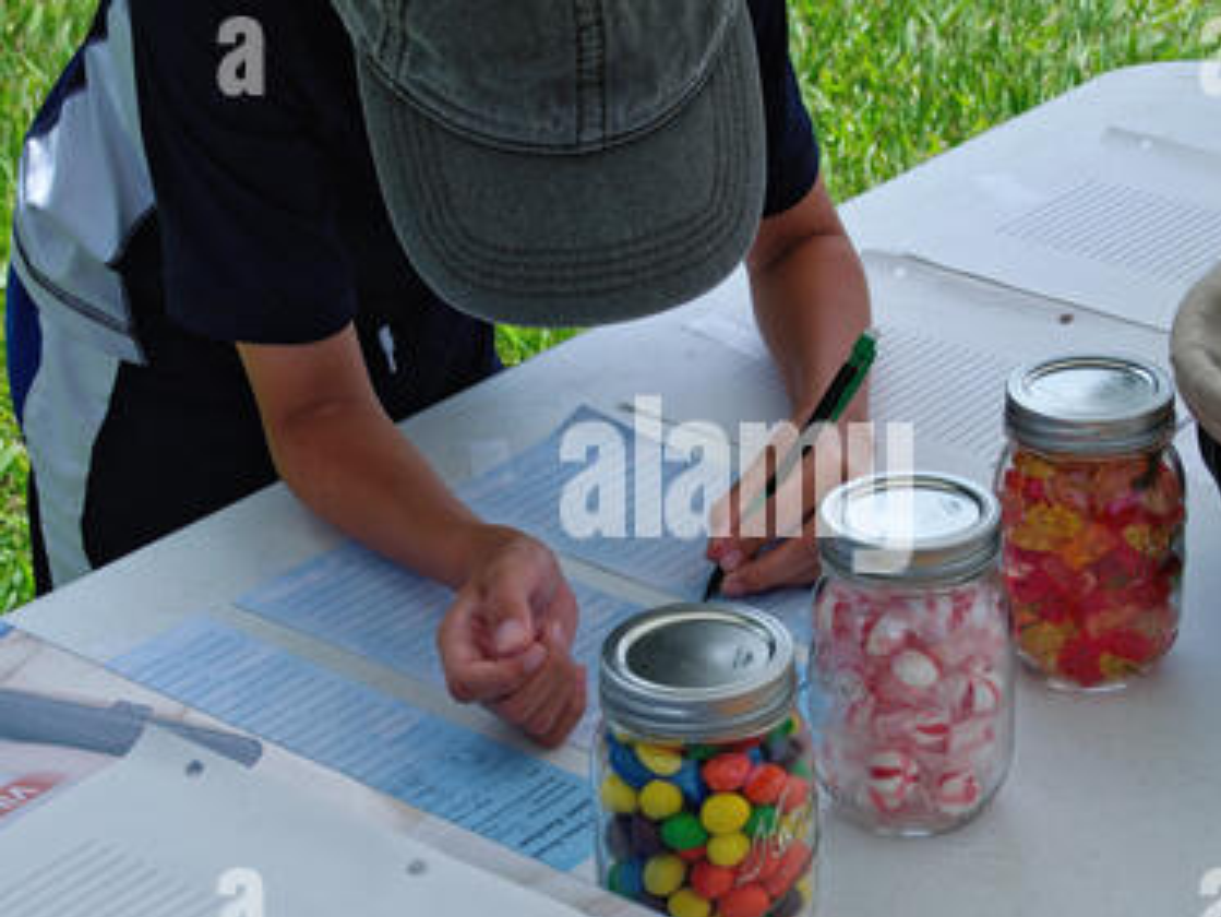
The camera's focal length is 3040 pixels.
Input: The white metal jar lid near 698,673, length end to end?
Output: 0.07 metres
Input: What distance separates the white metal jar lid near 698,673 from the pen near 816,420?
Output: 0.31 metres
Input: Along its longest axis, how long is the pen near 816,420?
Output: 0.14 metres
Input: Which of these is closer to the viewer: the white metal jar lid near 698,673 or the pen near 816,420?
Output: the white metal jar lid
